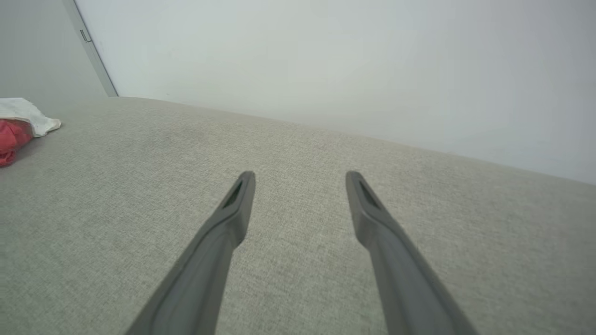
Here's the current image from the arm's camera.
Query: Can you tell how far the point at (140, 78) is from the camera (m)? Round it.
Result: 0.72 metres
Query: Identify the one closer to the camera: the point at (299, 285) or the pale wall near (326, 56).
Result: the point at (299, 285)
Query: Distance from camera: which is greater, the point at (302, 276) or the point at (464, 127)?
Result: the point at (464, 127)
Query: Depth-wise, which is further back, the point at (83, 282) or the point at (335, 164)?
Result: the point at (335, 164)
